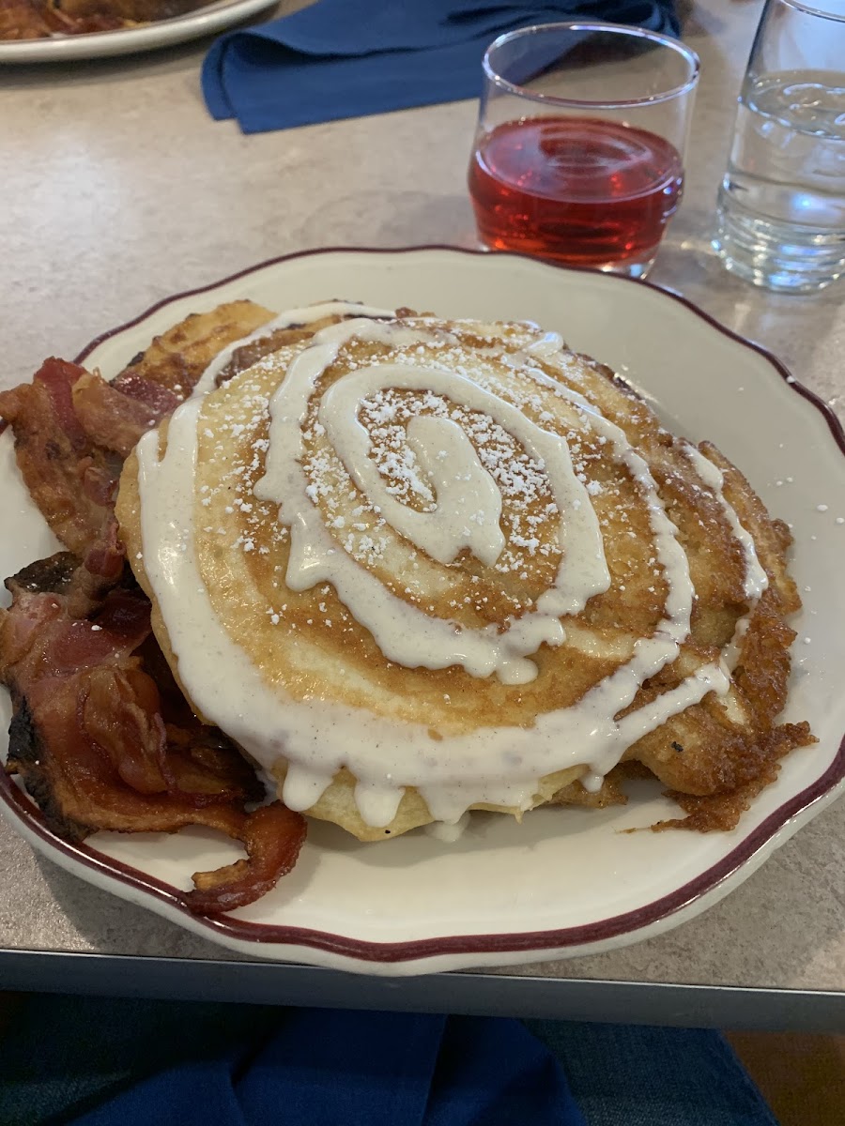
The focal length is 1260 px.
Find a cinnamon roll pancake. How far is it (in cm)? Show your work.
Location: (455, 574)
Edge pixels: (123, 473), (788, 676)
Span in the image = sqrt((788 - 123)**2 + (676 - 473)**2) = 695 px
Real span ~ 19.0 cm
Distance from the camera = focal length * real span / span in the image = 1260 * 19.0 / 695 = 34.4 cm
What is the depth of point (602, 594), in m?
0.344
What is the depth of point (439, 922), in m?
0.303
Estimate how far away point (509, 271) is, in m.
0.462
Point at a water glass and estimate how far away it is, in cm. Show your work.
Location: (581, 143)
Edge pixels: (552, 260), (610, 23)
Span in the image = sqrt((610 - 552)**2 + (260 - 23)**2) = 244 px
Real span ~ 9.7 cm
Distance from the camera = focal length * real span / span in the image = 1260 * 9.7 / 244 = 50.1 cm
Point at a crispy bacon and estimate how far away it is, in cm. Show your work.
Location: (118, 410)
Edge pixels: (71, 407), (174, 410)
Span in the image = sqrt((174 - 71)**2 + (410 - 407)**2) = 103 px
Real span ~ 3.2 cm
Distance from the camera = focal length * real span / span in the image = 1260 * 3.2 / 103 = 39.1 cm
